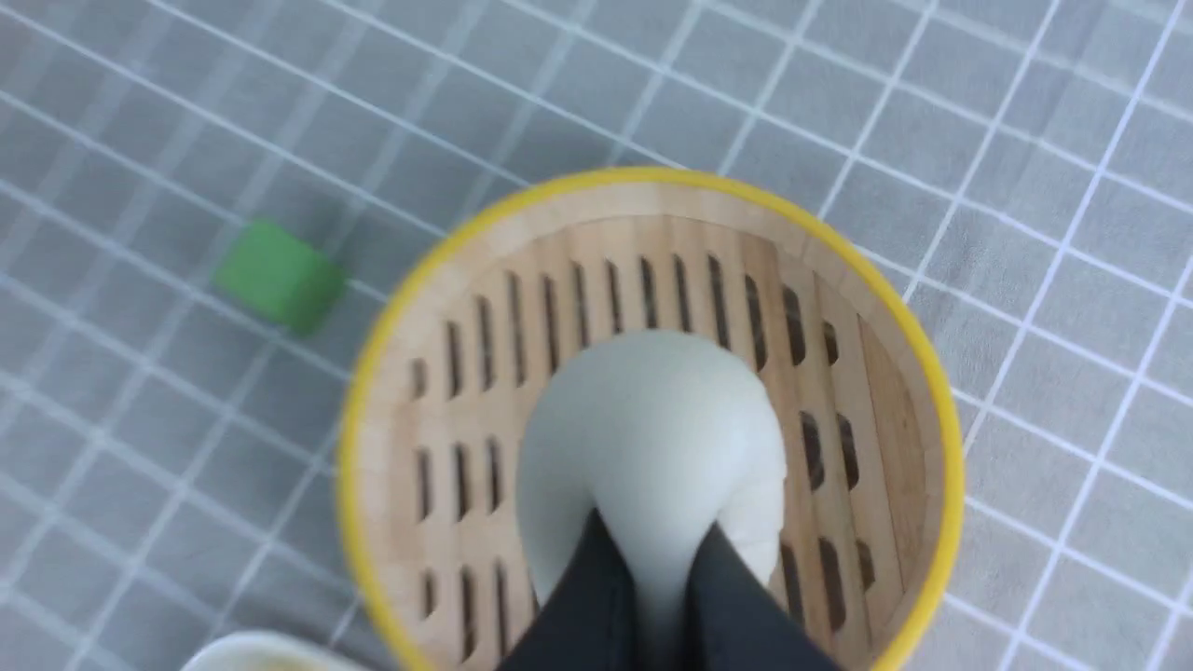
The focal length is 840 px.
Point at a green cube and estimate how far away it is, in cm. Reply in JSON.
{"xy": [275, 273], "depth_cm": 36.1}
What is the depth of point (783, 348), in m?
0.337
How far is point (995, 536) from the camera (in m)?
0.340
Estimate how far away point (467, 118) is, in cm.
40.5
